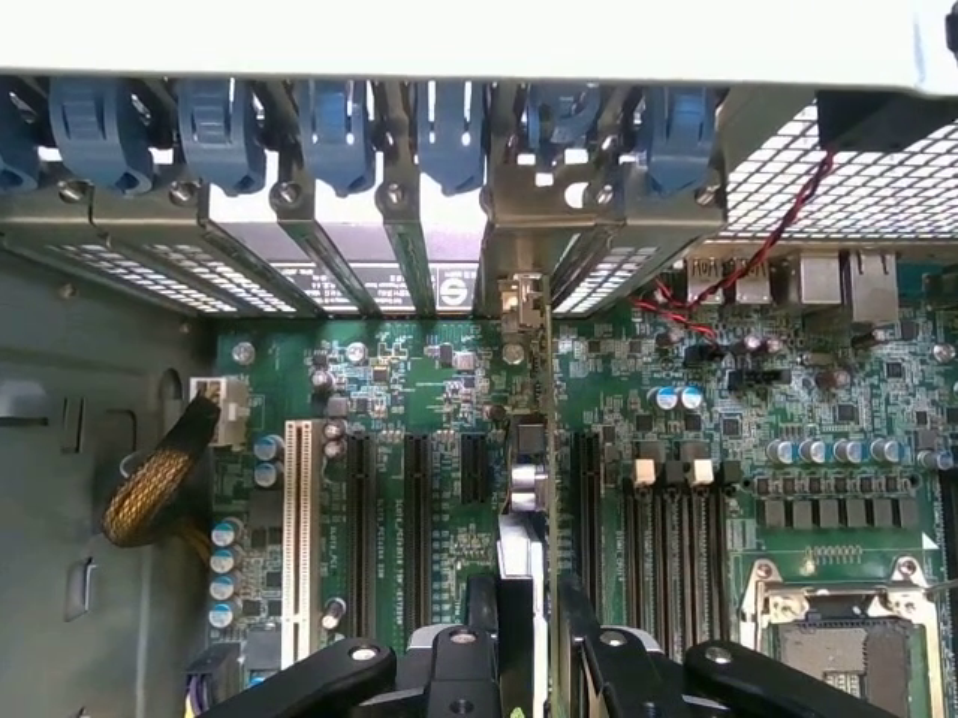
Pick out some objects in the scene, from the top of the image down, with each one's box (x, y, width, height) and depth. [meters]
1. blue plastic latch: [49, 78, 105, 116], 0.097 m
2. blue plastic latch: [177, 79, 89, 117], 0.096 m
3. blue plastic latch: [295, 81, 81, 115], 0.099 m
4. blue plastic latch: [416, 81, 69, 115], 0.098 m
5. blue plastic latch: [525, 84, 77, 81], 0.101 m
6. blue plastic latch: [642, 87, 75, 109], 0.099 m
7. red wire: [633, 150, 202, 191], 0.118 m
8. green motherboard: [211, 298, 747, 420], 0.222 m
9. braided power cable: [102, 393, 118, 154], 0.146 m

